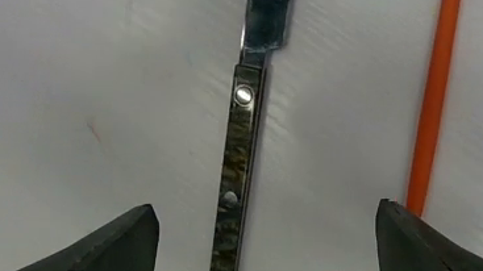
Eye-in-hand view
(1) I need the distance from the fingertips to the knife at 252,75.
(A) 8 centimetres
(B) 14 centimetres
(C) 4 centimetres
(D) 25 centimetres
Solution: A
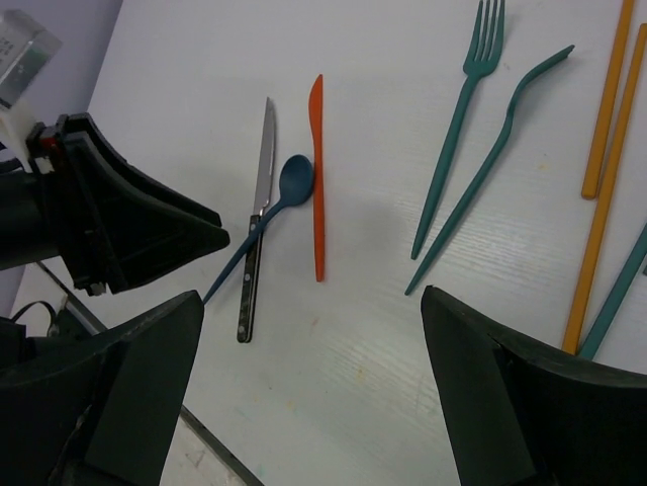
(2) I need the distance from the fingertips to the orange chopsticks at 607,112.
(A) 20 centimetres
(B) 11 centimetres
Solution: A
